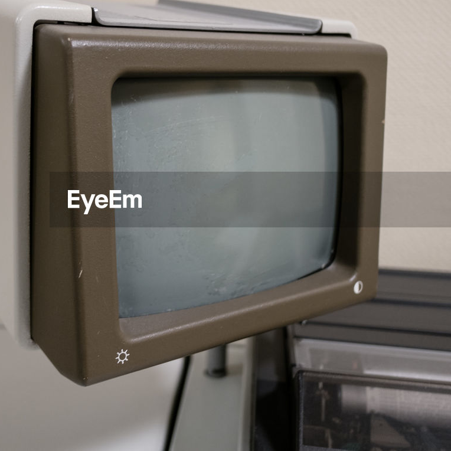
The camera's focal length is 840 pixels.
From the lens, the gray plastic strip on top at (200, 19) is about 590 mm away.
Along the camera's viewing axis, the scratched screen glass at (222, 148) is 586 mm out.
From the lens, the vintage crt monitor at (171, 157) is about 565 mm away.
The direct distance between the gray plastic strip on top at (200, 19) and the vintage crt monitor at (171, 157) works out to 104 mm.
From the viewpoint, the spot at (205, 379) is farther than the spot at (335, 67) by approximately 200 mm.
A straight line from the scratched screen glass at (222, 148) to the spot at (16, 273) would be 166 mm long.
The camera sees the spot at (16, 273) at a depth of 550 mm.
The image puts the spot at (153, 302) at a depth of 576 mm.
